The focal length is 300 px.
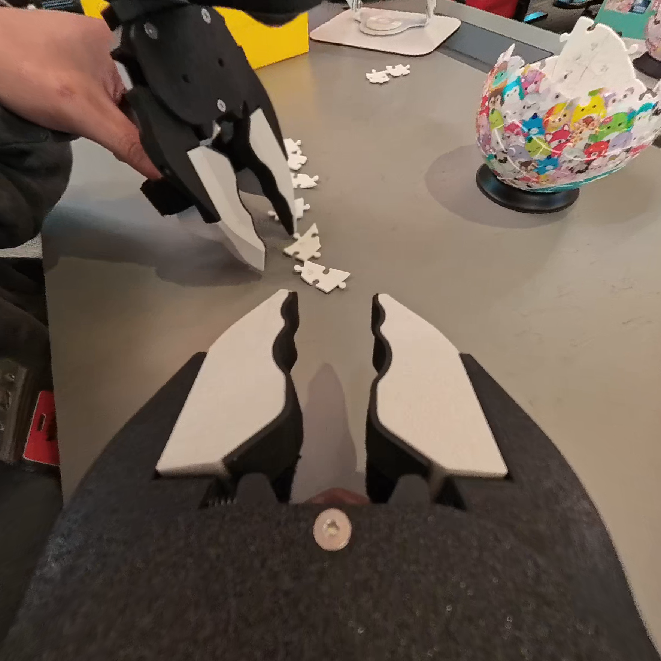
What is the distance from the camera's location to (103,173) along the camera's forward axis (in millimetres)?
344

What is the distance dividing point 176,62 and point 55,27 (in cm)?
7.1

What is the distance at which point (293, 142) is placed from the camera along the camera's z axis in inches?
13.58

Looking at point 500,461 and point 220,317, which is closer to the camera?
point 500,461

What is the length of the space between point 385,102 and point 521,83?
23.4 cm

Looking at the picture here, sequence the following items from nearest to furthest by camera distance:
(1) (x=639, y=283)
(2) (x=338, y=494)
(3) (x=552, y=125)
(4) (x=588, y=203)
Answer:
(2) (x=338, y=494)
(3) (x=552, y=125)
(1) (x=639, y=283)
(4) (x=588, y=203)

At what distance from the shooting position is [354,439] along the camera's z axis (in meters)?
0.18

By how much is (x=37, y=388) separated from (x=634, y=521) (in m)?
0.36

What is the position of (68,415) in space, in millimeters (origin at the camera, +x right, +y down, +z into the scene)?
(-172, 56, 203)

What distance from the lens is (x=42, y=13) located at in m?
0.16

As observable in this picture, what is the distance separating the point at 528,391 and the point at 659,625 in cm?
10.7

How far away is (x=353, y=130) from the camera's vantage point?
35.4 cm

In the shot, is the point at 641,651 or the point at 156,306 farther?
the point at 156,306

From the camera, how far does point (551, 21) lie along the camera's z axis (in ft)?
7.05

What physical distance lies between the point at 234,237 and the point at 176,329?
0.278 feet

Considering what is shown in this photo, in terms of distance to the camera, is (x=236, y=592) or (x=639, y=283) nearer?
(x=236, y=592)

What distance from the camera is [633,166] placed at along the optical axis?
28.5 centimetres

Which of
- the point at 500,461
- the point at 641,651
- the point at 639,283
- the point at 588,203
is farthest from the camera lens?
the point at 588,203

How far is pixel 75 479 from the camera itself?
183 millimetres

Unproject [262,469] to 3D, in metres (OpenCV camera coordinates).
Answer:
(-0.015, 0.031, 0.070)

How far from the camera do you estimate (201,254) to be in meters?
0.27

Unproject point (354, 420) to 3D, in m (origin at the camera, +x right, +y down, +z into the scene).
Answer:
(0.015, 0.055, 0.188)

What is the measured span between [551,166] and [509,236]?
0.06m
